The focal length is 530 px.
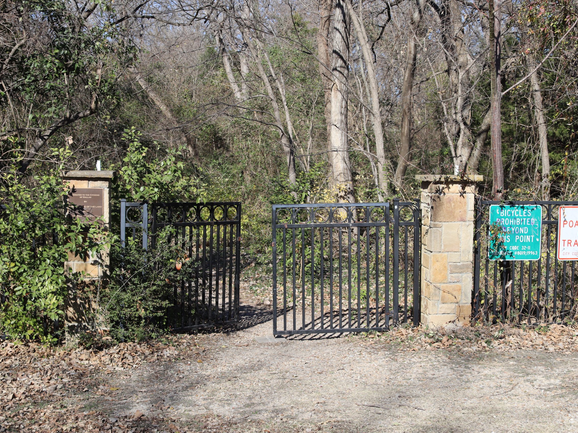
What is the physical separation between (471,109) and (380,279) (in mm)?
8314

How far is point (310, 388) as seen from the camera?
4.86 meters

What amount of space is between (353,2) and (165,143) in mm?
6271

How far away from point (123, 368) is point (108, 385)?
0.45m

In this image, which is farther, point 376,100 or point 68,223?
point 376,100

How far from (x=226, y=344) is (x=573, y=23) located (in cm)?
722

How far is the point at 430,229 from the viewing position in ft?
20.7

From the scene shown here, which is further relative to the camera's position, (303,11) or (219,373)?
(303,11)

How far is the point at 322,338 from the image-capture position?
6.60 m

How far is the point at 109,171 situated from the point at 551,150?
566 inches

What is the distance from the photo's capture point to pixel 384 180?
38.8 ft

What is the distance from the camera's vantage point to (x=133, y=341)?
19.3 feet

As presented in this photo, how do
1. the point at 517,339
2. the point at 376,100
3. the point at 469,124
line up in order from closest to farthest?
the point at 517,339
the point at 376,100
the point at 469,124

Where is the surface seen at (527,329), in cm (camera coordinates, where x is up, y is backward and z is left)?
(-137, -650, -289)

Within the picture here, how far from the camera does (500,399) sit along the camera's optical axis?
4.58 metres

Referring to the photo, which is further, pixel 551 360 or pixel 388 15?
pixel 388 15

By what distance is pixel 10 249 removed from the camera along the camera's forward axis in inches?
211

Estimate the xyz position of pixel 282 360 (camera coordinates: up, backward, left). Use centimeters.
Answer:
(-156, -575, 7)

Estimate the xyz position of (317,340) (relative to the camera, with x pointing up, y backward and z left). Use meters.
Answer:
(-1.53, -6.51, -0.35)

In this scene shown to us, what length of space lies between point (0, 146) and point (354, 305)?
6.24 meters

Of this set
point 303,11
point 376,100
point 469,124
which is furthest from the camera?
point 303,11

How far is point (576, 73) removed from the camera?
10.1 m

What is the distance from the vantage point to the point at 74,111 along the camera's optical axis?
380 inches
